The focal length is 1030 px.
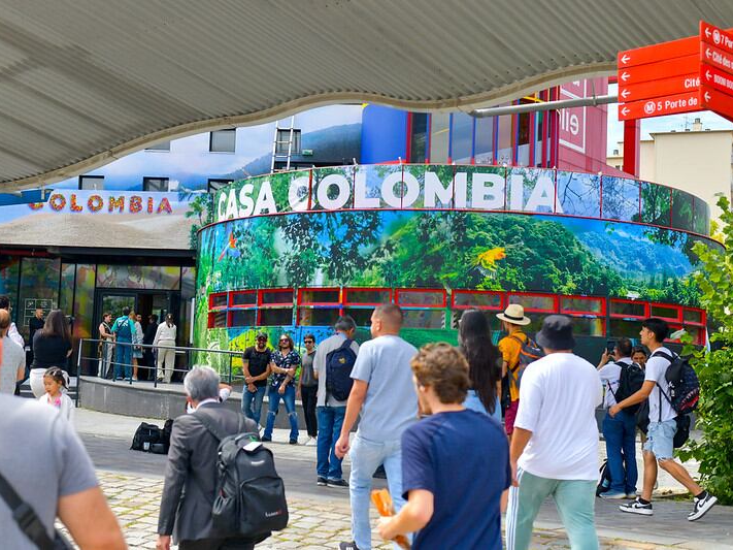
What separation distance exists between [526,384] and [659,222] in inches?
789

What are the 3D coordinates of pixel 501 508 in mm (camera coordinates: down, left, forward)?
(941, -545, 4156)

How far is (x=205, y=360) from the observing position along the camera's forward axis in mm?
24516

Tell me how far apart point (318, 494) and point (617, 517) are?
3025mm

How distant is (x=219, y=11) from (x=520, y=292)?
15468 millimetres

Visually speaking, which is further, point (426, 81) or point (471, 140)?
point (471, 140)

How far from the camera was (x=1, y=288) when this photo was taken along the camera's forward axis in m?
34.3

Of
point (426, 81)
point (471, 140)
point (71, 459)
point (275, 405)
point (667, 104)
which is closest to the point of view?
point (71, 459)

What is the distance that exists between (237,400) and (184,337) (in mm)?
13355

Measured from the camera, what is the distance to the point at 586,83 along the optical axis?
36.2m

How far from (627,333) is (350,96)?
1569 cm

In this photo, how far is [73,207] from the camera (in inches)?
1302

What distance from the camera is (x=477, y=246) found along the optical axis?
2331cm

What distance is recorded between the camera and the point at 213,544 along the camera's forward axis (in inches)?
205

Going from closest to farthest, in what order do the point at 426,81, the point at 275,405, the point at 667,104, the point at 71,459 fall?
the point at 71,459, the point at 667,104, the point at 426,81, the point at 275,405

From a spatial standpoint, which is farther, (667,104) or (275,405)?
(275,405)

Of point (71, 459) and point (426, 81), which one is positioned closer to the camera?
point (71, 459)

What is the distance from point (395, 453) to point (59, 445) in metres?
4.42

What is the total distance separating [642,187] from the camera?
24682 mm

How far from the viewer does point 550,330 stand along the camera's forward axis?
19.7 ft

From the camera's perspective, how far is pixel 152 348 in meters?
22.7

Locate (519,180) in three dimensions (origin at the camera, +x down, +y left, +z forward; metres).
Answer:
(-2.16, -3.48, 23.47)

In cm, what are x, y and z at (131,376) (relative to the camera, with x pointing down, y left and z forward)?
(212, 493, 2165)
